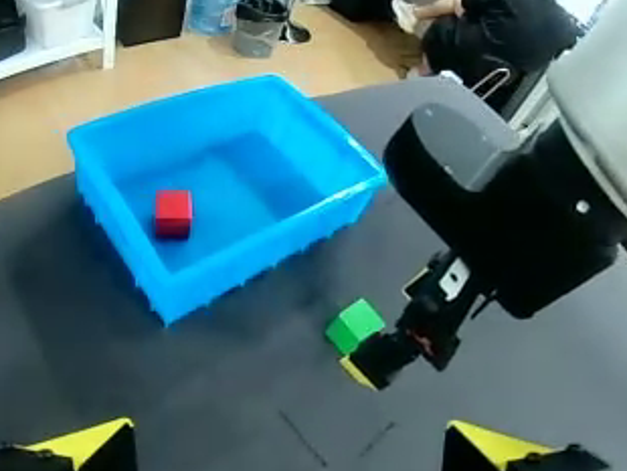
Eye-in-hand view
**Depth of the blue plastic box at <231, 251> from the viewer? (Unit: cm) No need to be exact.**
Looks like 27 centimetres.

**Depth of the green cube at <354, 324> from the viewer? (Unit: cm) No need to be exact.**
Looks like 32 centimetres.

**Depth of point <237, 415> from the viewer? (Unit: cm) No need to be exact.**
Looks like 27 centimetres.

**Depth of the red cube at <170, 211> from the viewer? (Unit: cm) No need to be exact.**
Looks like 32 centimetres.

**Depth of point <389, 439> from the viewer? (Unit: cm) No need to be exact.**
Looks like 30 centimetres.

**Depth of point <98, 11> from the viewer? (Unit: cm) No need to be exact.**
Looks like 147 centimetres.

